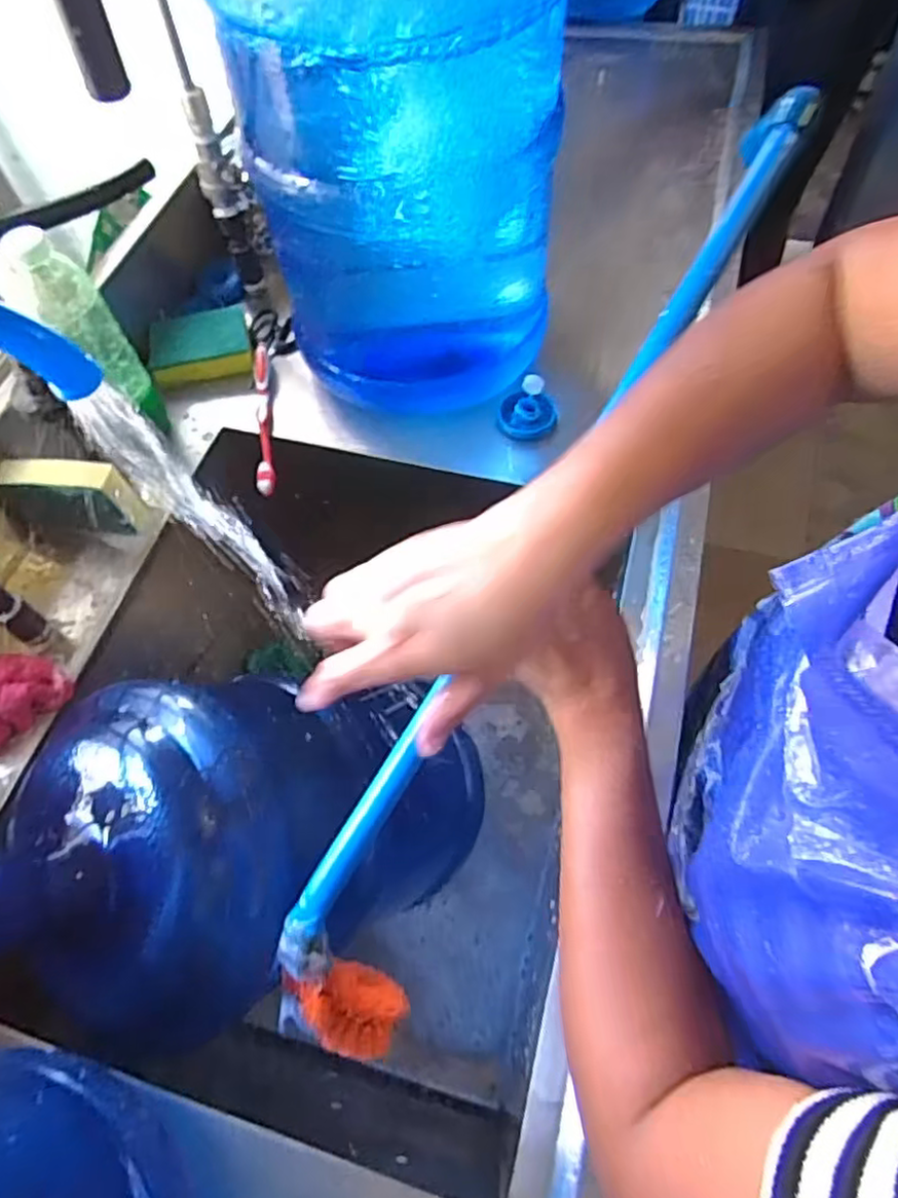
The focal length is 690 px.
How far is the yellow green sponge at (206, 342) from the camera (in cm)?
75.1
